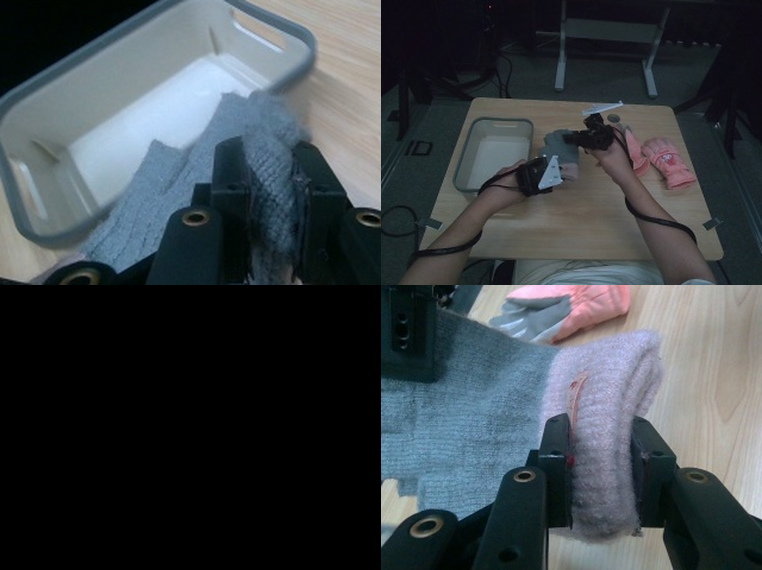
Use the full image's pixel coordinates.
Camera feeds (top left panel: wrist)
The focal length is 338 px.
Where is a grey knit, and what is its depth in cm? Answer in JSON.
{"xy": [267, 168], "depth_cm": 8.9}
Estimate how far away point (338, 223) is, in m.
0.073
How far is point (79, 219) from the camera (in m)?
0.314
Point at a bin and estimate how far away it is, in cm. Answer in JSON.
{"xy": [42, 98], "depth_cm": 33.9}
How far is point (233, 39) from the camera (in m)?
0.387
